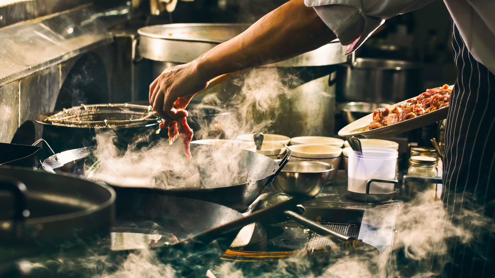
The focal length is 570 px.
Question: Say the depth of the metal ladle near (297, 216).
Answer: Approximately 100.4 cm.

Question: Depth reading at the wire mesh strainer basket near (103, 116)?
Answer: Approximately 137.2 cm.

